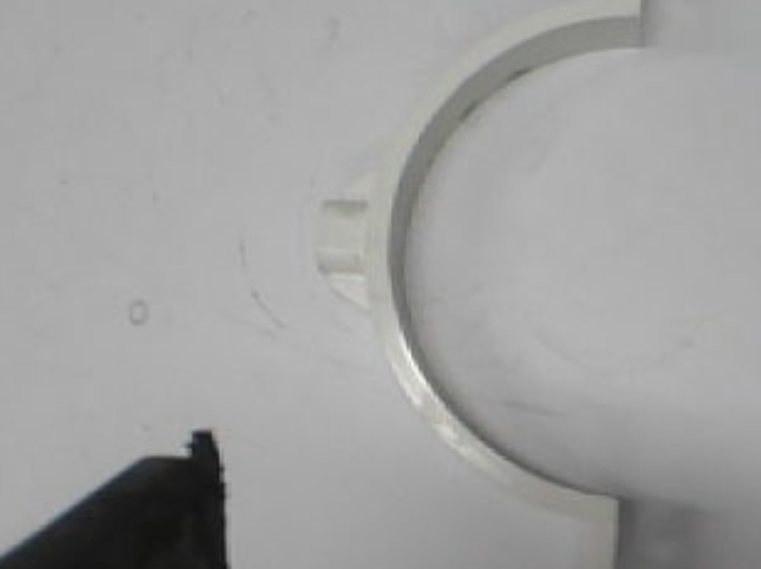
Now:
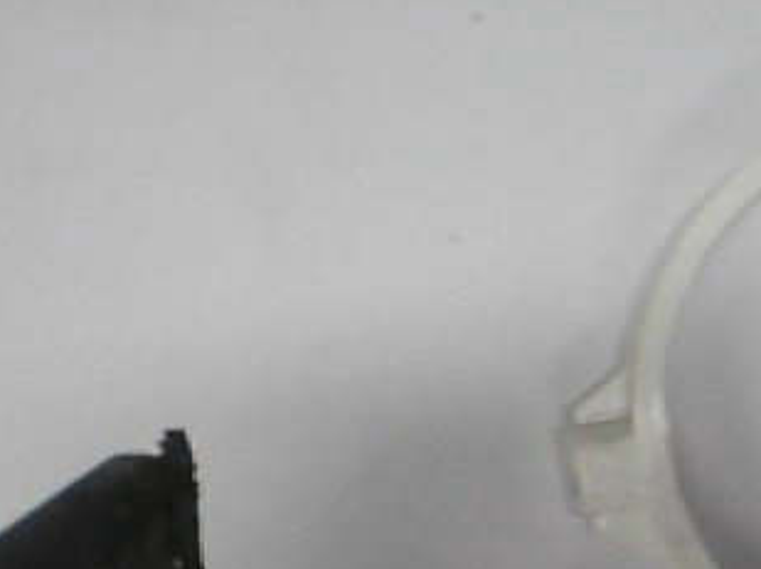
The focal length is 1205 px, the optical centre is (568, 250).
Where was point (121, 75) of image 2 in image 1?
out of view
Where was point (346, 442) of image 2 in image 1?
out of view
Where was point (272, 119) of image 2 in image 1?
out of view
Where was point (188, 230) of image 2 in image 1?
out of view
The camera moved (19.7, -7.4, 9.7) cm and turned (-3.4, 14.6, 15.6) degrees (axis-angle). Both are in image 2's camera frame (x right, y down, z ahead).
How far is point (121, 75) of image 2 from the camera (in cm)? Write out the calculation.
In image 1: out of view, so can't triangulate
Depth by eye ≈ 23.7 cm
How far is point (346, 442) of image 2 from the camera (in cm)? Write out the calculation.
In image 1: out of view, so can't triangulate
Depth by eye ≈ 23.2 cm
